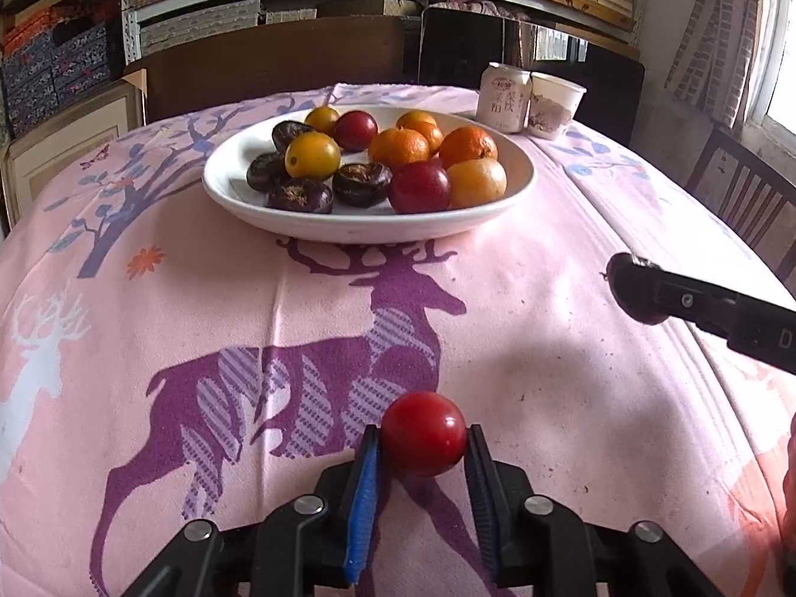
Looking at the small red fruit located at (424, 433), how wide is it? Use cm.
2.7 cm
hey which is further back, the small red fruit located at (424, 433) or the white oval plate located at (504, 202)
the white oval plate
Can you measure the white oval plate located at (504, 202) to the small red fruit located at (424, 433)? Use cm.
14.8 cm
